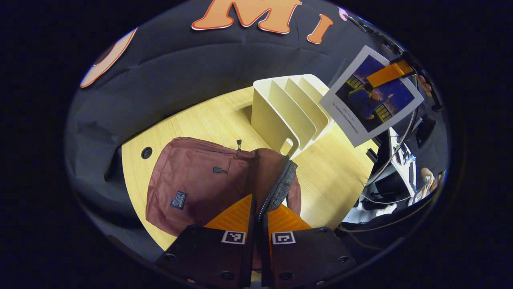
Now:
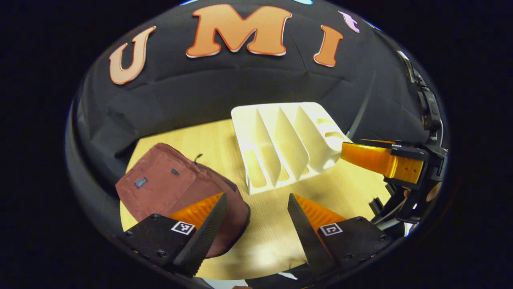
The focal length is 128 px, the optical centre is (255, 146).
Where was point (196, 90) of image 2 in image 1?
[195, 68]
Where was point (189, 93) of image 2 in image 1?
[186, 72]
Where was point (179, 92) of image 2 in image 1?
[173, 72]
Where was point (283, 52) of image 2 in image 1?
[287, 31]
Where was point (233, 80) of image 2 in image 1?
[236, 55]
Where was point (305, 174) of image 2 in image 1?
[319, 138]
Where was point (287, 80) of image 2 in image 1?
[282, 55]
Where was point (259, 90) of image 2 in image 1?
[258, 65]
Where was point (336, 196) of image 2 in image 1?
[344, 152]
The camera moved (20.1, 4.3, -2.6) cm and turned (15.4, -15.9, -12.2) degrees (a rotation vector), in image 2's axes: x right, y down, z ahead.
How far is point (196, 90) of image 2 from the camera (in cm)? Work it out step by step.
Same point in image 1: (195, 68)
Lens distortion: too large to triangulate
Depth by eye ≈ 43.7 cm
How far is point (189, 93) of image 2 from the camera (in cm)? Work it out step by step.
Same point in image 1: (186, 72)
Lens distortion: too large to triangulate
Depth by eye ≈ 43.8 cm
